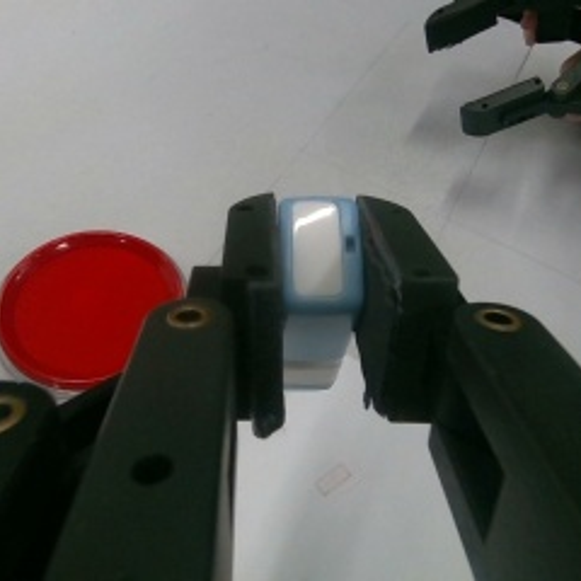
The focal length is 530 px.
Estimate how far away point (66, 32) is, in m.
0.340
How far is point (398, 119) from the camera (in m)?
0.334
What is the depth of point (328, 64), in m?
0.359
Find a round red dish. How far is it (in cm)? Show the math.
Location: (88, 284)
Opposite edges: (23, 374), (132, 238)
Span in the image = sqrt((132 - 23)^2 + (374 - 238)^2) = 174 px
Physical span ≈ 7.3 cm
Distance from the camera = focal length * physical span / span in the image = 530 * 7.3 / 174 = 22.2 cm
